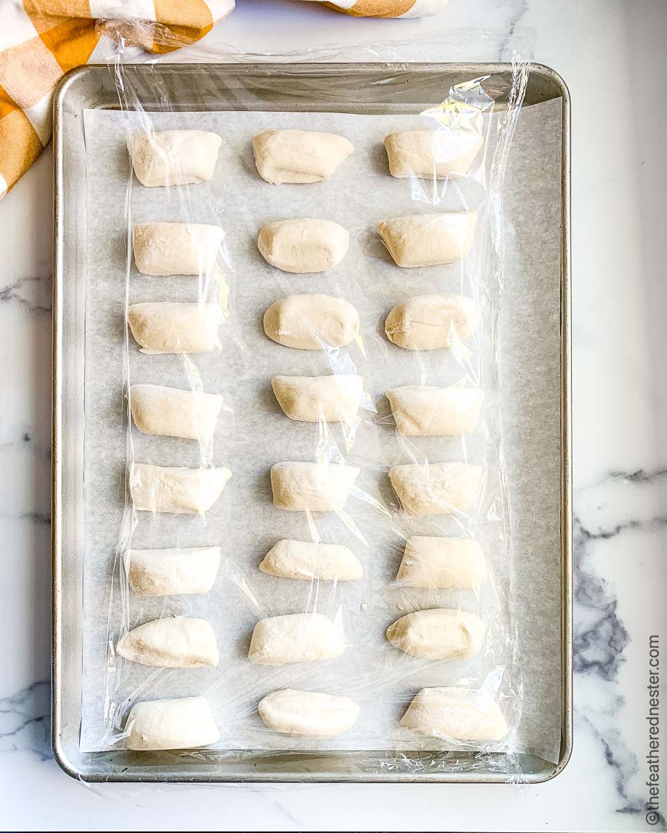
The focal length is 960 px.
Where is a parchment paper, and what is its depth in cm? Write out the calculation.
Location: (286, 437)
Edges: (306, 117), (346, 747)
Apparent span = √((346 - 306)² + (747 - 117)²) = 631 px
Actual span ≈ 40.6 cm
Depth = focal length · actual span / apparent span = 960 · 40.6 / 631 = 61.8 cm
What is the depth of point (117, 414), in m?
0.616
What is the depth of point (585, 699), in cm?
64.2
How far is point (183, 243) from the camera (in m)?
0.602
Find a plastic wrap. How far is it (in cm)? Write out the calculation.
Location: (317, 442)
Edges: (292, 57), (301, 762)
Apparent span = √((301 - 292)² + (762 - 57)²) = 705 px
Actual span ≈ 45.2 cm
Depth = focal length · actual span / apparent span = 960 · 45.2 / 705 = 61.5 cm
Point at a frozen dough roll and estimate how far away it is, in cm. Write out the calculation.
Location: (312, 561)
Edges: (264, 558), (361, 566)
Apparent span = √((361 - 264)² + (566 - 558)²) = 97 px
Actual span ≈ 6.1 cm
Depth = focal length · actual span / apparent span = 960 · 6.1 / 97 = 60.4 cm
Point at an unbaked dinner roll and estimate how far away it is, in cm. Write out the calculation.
Location: (456, 715)
Edges: (408, 709), (504, 720)
Apparent span = √((504 - 408)² + (720 - 709)²) = 97 px
Actual span ≈ 6.1 cm
Depth = focal length · actual span / apparent span = 960 · 6.1 / 97 = 60.4 cm
